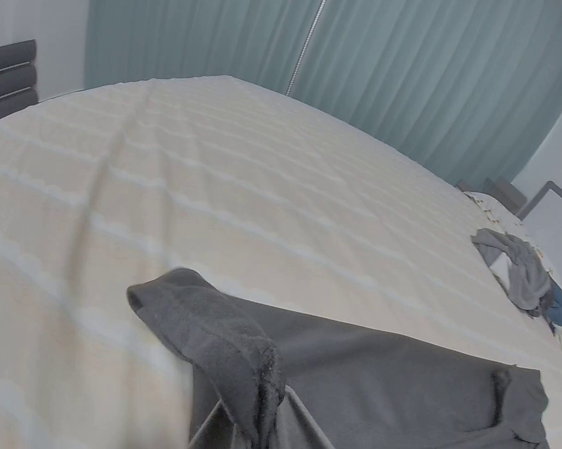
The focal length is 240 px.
Q1. Measured from the camera, is pixel (402, 395) farther than pixel (405, 103)?
A1. No.

Q2. Verify: pixel (78, 119) has smaller depth from the camera than pixel (45, 183).
A2. No.

Q3. Measure the straight-line distance from pixel (78, 119) to pixel (201, 72). In centimeters, please.
A3. 139.0

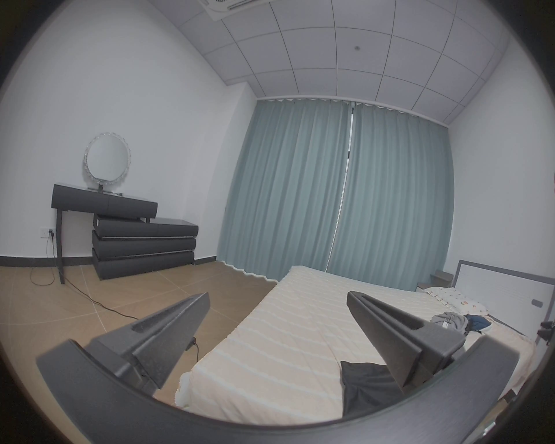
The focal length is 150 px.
Q4. Verify: pixel (399, 184) has smaller depth from the camera than pixel (216, 221).
A4. Yes.

Q5. Measure the straight-line distance from pixel (216, 221) to pixel (277, 180). In centimeters, please.
A5. 109.9

